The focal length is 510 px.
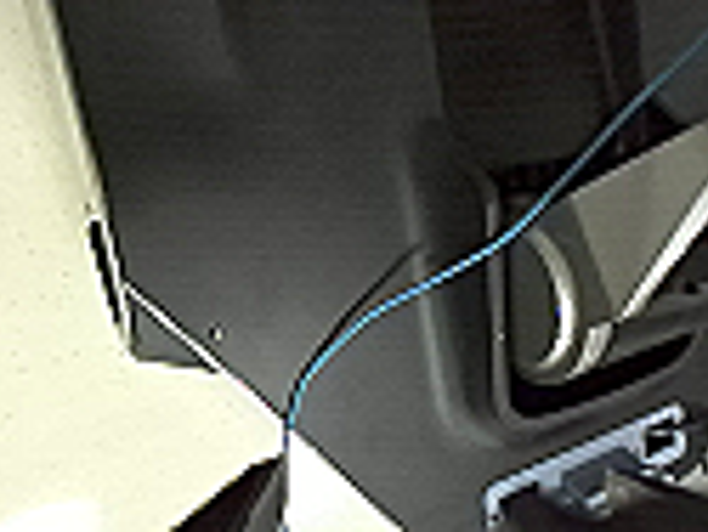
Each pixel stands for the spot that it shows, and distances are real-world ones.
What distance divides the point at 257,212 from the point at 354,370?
0.120 metres

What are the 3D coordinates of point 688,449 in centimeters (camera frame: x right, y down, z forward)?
(31.5, 17.4, 47.8)

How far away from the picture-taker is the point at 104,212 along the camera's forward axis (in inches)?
11.56

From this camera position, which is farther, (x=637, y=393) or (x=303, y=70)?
(x=637, y=393)

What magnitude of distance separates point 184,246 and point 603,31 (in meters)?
0.379

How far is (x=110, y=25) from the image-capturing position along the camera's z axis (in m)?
0.285

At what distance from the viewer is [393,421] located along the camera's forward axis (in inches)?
13.82

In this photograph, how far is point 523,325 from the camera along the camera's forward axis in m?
0.324

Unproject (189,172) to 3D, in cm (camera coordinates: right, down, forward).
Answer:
(-9.7, -5.5, 30.5)

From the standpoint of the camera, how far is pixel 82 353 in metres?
0.571

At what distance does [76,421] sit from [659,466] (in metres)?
0.604

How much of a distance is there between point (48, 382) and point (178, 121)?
409 mm

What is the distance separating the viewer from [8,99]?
1.653ft

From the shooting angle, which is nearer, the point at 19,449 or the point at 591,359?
the point at 591,359

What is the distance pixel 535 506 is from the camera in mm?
89

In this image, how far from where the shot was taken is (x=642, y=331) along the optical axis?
31.3 cm
